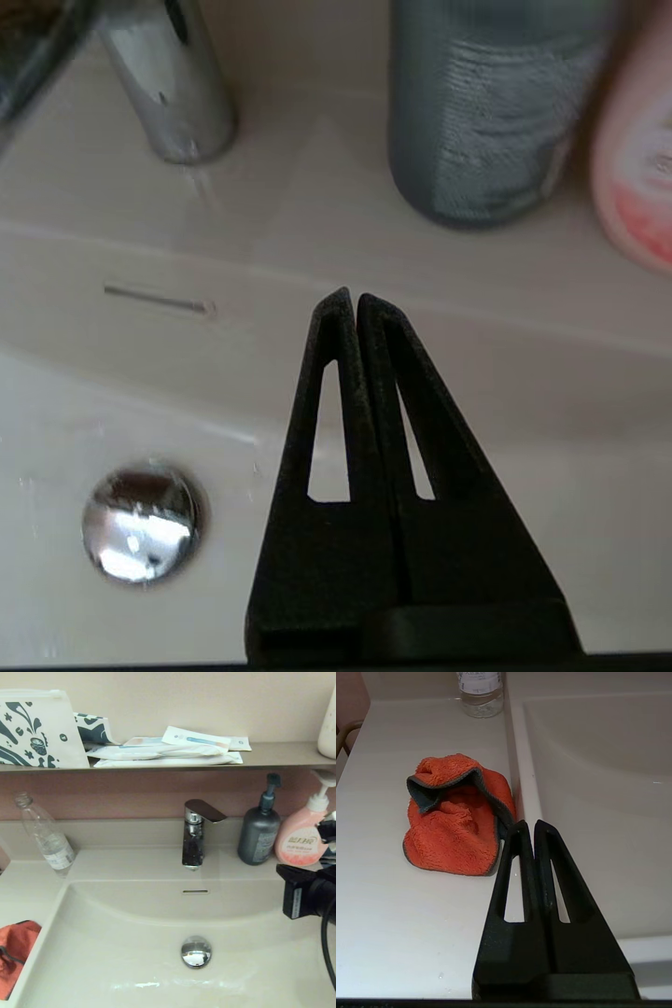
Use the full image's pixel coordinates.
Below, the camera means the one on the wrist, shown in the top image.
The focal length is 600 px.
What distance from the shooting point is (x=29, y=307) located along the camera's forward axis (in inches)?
13.26

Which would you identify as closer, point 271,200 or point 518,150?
point 518,150

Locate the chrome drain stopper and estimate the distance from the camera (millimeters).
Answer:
(143, 523), 332 millimeters

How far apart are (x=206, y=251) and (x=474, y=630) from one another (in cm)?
23.3

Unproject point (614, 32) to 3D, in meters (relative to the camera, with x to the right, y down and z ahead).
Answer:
(0.087, -0.095, 0.189)

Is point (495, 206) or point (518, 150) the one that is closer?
point (518, 150)

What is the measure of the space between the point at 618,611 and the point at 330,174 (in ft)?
0.758

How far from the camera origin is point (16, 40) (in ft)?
0.592

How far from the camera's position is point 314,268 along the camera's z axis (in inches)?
10.38

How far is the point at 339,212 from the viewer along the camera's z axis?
0.275 meters

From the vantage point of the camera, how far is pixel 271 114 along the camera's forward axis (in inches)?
11.98

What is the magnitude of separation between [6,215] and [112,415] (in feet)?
0.444

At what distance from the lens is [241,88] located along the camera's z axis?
1.029 ft

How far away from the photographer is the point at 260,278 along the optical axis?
0.873 feet

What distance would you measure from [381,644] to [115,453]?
331 millimetres

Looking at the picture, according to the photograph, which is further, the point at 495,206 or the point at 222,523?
the point at 222,523

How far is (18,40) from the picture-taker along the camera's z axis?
0.593 feet

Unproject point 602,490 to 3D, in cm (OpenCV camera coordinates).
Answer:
(12.1, 7.1, 27.7)
